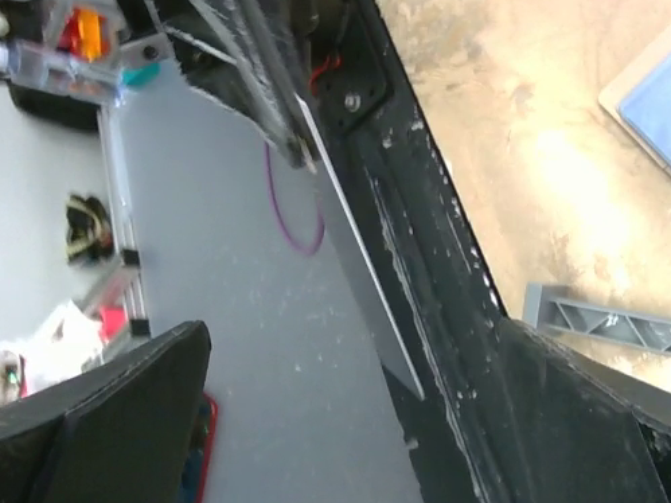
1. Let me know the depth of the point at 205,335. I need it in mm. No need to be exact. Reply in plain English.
The depth of the point at 205,335 is 146 mm.
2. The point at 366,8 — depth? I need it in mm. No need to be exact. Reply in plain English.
The point at 366,8 appears at a camera distance of 446 mm.
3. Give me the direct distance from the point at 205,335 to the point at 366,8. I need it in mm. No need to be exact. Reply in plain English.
Going straight from the point at 205,335 to the point at 366,8 covers 381 mm.
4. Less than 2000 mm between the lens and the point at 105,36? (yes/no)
yes
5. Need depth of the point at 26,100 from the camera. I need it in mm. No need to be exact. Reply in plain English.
The distance between the camera and the point at 26,100 comes out to 2638 mm.
